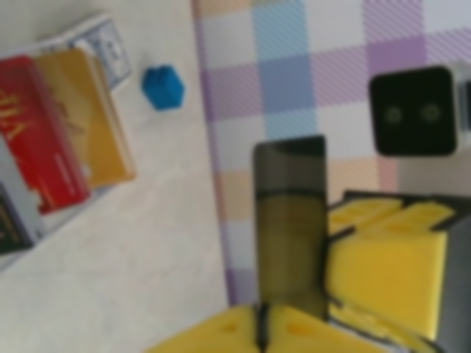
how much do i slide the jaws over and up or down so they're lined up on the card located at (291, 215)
right 8 mm and up 13 mm
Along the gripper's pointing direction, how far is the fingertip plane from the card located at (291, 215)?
approximately 29 mm
